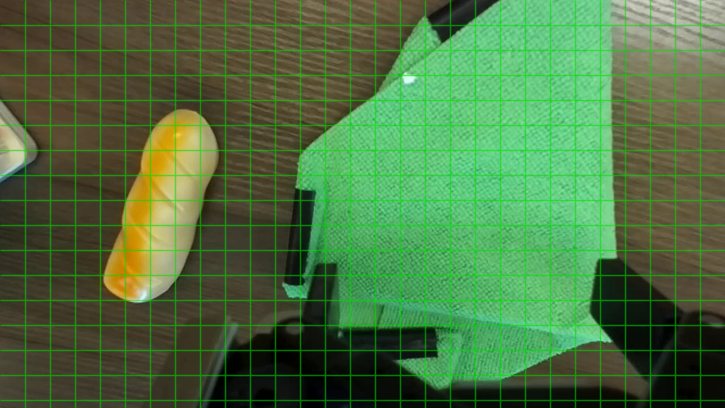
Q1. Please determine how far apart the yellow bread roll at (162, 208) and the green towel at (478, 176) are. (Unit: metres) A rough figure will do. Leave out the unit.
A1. 0.15

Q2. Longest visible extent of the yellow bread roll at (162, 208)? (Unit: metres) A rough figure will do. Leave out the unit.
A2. 0.10

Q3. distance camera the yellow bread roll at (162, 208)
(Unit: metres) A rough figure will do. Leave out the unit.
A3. 0.22

